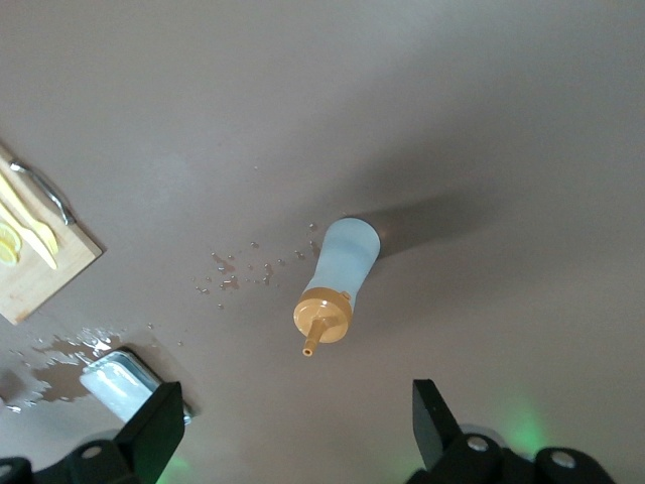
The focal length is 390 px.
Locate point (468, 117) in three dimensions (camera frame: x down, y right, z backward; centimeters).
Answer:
(-12.8, 14.6, -39.5)

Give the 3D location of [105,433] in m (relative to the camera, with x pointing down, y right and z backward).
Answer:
(0.455, -0.528, -0.928)

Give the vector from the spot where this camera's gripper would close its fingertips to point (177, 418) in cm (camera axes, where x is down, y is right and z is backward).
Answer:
(0.6, -4.5, 1.8)

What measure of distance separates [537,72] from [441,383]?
1.406 feet

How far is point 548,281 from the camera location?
18.04 inches

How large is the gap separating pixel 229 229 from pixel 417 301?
0.27 meters

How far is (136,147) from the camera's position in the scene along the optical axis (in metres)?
0.51

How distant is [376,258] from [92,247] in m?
0.45

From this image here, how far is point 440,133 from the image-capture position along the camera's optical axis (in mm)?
409

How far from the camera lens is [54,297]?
0.72 m

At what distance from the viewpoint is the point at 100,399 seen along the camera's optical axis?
2.541ft

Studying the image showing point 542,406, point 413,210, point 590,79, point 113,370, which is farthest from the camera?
point 113,370

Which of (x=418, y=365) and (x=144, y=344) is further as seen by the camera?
(x=144, y=344)

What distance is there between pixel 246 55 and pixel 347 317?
0.975ft

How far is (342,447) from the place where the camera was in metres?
0.72

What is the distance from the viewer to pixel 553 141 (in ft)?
1.26

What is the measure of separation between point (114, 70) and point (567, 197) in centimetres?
53.9

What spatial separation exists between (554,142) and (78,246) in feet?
2.18

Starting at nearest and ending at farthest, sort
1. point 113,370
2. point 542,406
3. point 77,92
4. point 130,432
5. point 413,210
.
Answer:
1. point 130,432
2. point 413,210
3. point 77,92
4. point 542,406
5. point 113,370

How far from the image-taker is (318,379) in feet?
2.11

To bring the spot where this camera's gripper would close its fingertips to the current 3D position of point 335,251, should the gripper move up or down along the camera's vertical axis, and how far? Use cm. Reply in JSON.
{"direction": "up", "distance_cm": 5.1}

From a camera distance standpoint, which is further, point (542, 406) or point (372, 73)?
point (542, 406)

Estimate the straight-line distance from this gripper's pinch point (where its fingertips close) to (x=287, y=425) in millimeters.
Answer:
629

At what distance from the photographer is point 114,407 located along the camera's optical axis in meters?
0.77

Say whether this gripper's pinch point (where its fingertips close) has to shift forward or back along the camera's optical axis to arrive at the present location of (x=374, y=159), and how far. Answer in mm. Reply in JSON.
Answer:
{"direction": "forward", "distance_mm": 277}

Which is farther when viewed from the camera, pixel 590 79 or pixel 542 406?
pixel 542 406

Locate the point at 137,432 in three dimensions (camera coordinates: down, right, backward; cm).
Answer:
(5.5, -5.5, -11.3)
